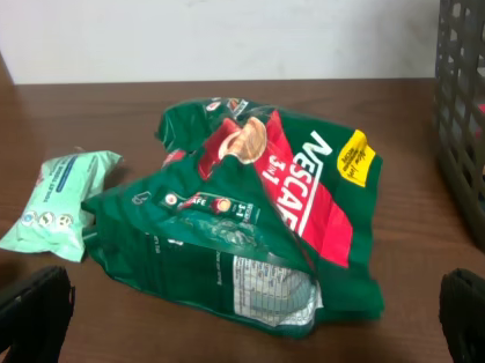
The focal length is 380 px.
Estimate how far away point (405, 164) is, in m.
0.41
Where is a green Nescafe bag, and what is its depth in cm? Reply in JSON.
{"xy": [234, 235], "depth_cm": 23.3}
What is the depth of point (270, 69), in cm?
61.5
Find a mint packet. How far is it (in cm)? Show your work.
Pixel: (51, 223)
Opposite edges: (38, 252), (77, 153)
Span in the image = √((77 - 38)² + (252 - 153)²) = 106 px
Physical span ≈ 10.0 cm
Depth = focal length · physical span / span in the image = 380 · 10.0 / 106 = 35.8 cm
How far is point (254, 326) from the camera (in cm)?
25.9
